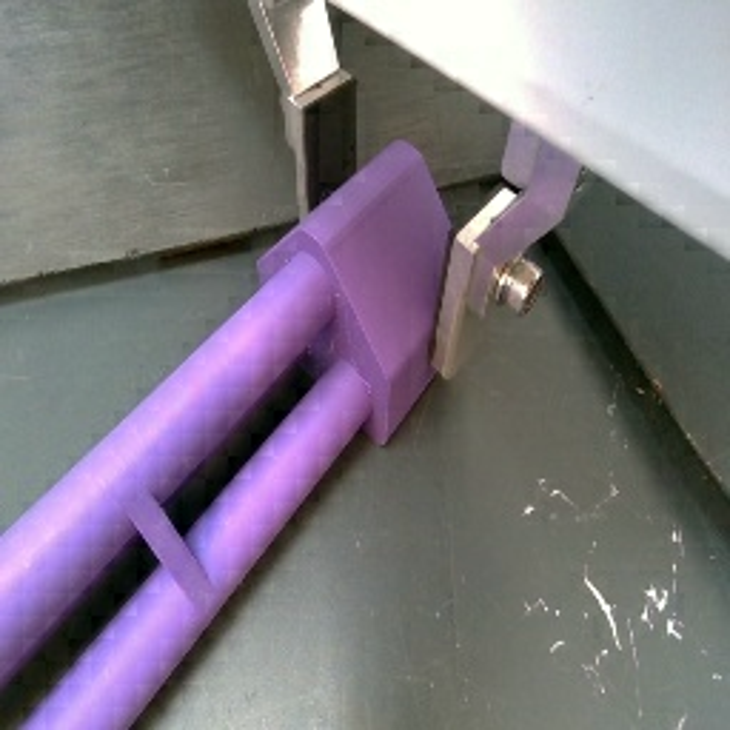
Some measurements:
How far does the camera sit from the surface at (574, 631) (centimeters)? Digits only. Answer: 11.3
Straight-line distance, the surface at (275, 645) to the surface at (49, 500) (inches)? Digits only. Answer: 2.3
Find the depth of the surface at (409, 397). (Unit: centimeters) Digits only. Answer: 14.1
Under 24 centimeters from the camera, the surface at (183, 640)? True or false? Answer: true
